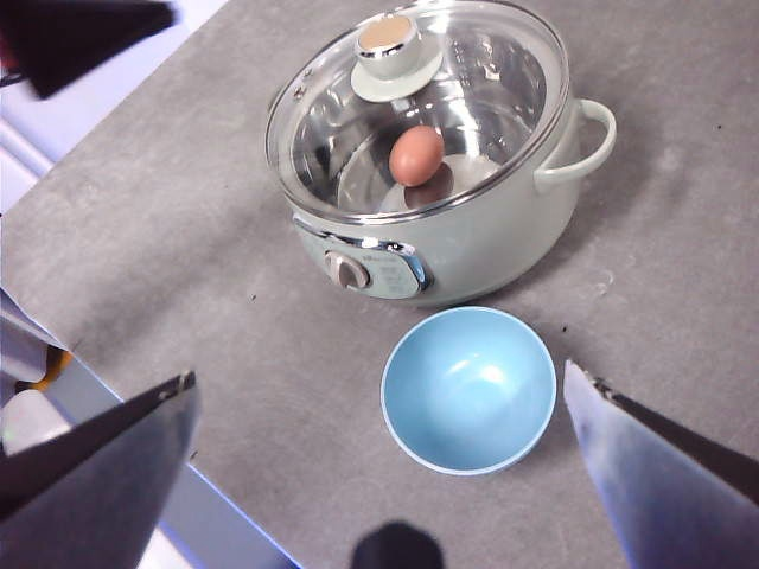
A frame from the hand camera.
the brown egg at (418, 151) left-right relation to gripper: right
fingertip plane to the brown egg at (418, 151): 0.345 metres
